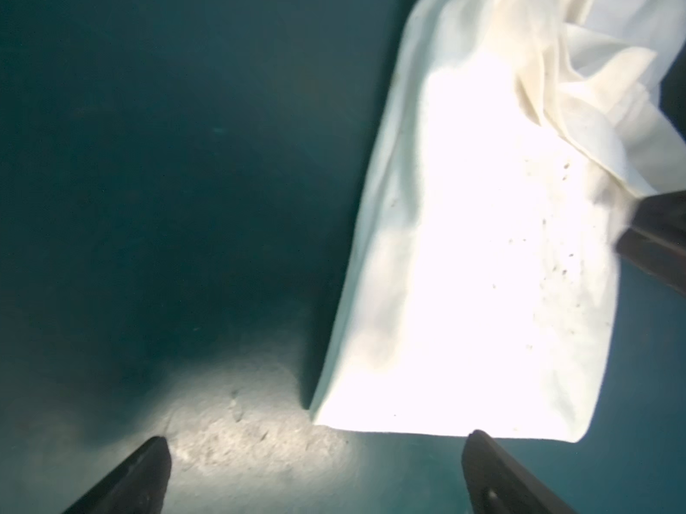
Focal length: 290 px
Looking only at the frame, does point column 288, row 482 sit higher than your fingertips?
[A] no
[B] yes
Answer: [A]
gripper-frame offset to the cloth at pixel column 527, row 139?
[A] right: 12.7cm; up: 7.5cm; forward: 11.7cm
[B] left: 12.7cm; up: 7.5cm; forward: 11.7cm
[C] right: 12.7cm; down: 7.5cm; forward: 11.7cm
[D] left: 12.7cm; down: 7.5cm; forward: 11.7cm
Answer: [A]
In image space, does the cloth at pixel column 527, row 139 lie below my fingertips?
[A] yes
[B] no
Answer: [B]
